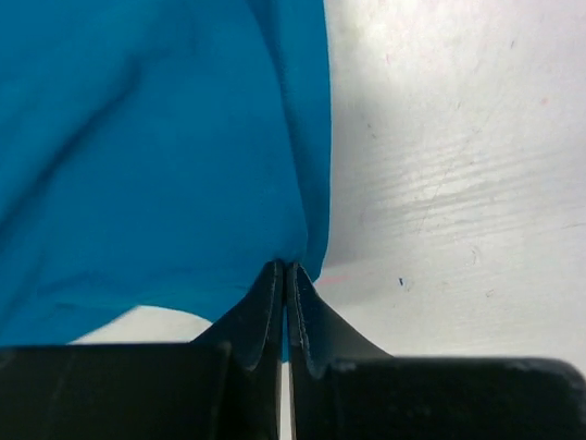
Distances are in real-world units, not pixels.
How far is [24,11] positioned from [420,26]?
0.173 m

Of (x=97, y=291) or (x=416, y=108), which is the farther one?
(x=97, y=291)

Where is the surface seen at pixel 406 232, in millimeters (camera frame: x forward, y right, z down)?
(205, 54, 6)

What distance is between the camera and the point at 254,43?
7.07 inches

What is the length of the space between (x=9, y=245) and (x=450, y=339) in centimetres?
23.5

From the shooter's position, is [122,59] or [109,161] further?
[109,161]

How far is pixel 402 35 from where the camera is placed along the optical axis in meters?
0.180

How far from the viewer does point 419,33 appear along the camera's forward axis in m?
0.179

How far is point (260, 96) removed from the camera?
0.608ft

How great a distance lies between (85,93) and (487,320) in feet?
0.719

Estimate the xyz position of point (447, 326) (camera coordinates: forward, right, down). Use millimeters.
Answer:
(217, 78, 54)

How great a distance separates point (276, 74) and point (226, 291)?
107 millimetres

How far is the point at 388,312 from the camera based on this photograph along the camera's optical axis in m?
0.218

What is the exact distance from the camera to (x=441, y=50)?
18.0 centimetres

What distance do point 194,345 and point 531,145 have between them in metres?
0.195

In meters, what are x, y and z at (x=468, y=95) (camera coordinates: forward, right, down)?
(0.184, 0.076, -0.054)

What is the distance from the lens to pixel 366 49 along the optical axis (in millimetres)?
183

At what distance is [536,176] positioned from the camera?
0.627 ft

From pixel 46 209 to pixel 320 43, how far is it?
156 millimetres

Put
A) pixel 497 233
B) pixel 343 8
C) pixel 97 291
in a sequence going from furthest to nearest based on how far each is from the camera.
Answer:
1. pixel 97 291
2. pixel 497 233
3. pixel 343 8

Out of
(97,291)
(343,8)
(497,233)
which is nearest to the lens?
(343,8)

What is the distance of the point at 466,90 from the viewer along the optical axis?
0.603 feet
